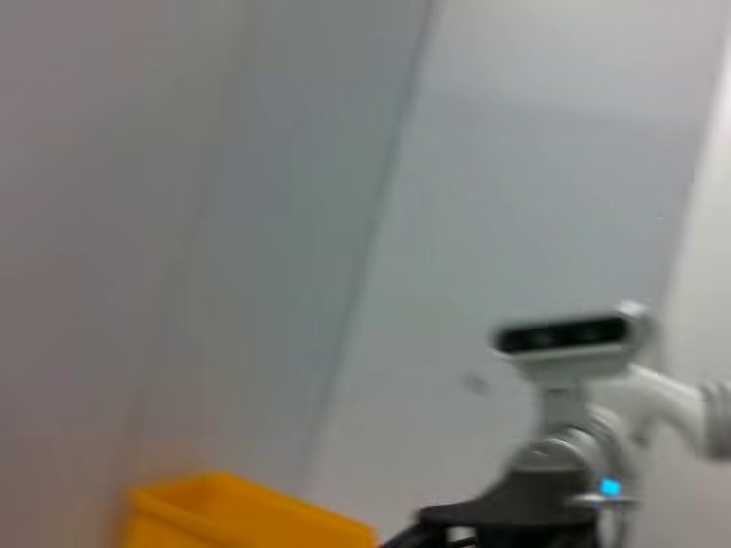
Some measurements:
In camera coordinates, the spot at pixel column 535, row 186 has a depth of 35.2in.
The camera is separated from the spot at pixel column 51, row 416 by 20.5in.
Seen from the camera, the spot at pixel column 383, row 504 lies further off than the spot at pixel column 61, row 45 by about 18.0in.
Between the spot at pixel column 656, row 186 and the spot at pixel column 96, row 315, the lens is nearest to the spot at pixel column 96, row 315.
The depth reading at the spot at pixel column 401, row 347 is 36.7in.
